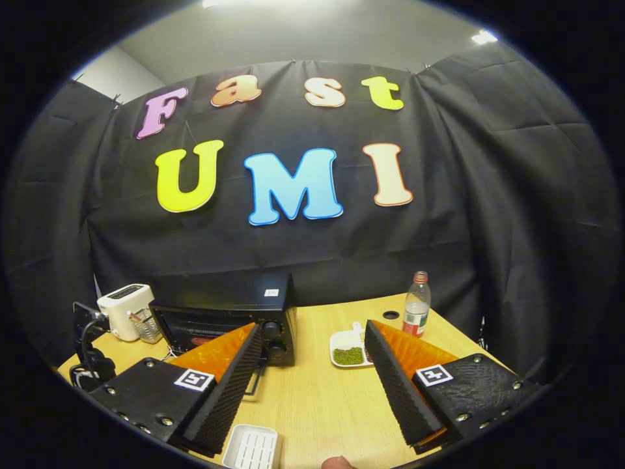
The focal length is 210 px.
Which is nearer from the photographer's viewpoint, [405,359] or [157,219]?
[405,359]

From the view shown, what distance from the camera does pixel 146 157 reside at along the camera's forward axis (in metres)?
0.66

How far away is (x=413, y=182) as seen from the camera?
0.71 m

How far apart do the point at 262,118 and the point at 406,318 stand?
881 mm

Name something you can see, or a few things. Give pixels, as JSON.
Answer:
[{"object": "white tray", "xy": [251, 448]}]

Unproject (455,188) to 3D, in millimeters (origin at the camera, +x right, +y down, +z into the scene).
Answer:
(582, -215, 694)

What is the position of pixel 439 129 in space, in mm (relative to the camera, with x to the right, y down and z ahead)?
(563, -532, 696)

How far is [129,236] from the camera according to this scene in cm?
67.2

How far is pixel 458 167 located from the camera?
0.68 m

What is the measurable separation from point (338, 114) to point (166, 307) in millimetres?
903

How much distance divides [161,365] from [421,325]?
0.49 metres

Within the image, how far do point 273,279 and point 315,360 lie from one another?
10.24 inches

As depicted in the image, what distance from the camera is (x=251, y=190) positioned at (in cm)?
70.6

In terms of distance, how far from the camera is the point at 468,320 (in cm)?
64.9

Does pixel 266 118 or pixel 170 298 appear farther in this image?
pixel 266 118

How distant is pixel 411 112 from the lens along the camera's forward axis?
2.339 feet

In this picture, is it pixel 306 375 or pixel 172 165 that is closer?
pixel 306 375

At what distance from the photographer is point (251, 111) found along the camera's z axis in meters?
0.69
